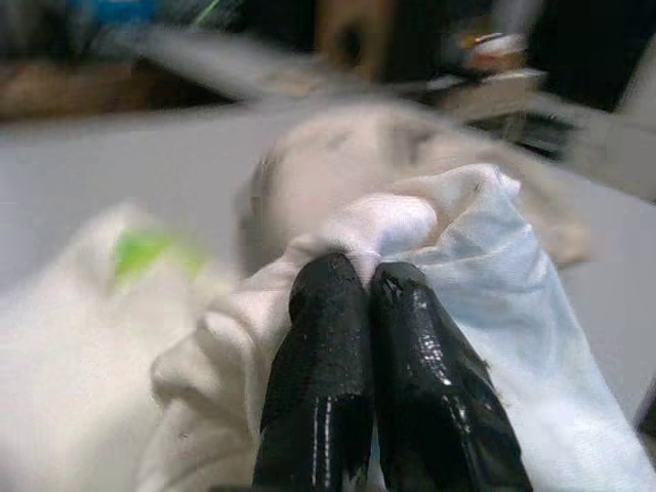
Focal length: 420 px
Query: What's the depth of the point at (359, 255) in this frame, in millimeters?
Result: 94
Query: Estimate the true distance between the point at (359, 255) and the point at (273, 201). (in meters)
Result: 0.300
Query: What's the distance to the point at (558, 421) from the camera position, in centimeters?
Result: 10.8
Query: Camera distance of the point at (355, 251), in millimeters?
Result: 95
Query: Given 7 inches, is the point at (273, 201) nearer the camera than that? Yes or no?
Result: no
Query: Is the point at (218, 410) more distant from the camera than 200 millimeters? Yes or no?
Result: no
